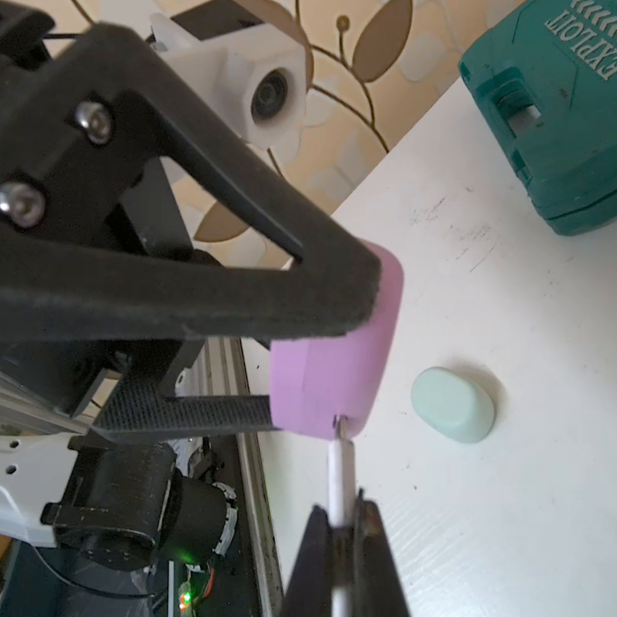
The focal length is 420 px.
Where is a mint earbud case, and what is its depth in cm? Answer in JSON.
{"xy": [453, 403], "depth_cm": 28.3}
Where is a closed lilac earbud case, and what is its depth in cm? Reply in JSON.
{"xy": [329, 371], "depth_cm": 9.5}
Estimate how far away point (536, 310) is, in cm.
30.2
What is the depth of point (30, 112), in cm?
8.2
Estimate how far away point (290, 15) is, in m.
0.485
